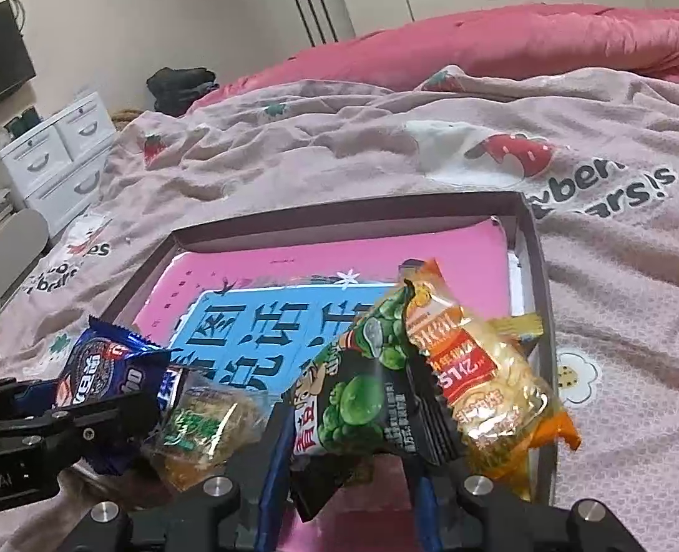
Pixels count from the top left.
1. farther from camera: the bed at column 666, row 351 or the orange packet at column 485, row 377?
The bed
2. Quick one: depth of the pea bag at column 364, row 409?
Roughly 9.0 cm
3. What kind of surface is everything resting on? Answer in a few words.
a bed with a patterned cover
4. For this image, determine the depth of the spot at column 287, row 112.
Roughly 54.8 cm
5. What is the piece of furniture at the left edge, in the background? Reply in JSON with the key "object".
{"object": "white chest of drawers"}
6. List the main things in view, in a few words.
snack packets, open box, pink and blue printed item, bedding, white drawers, gripper
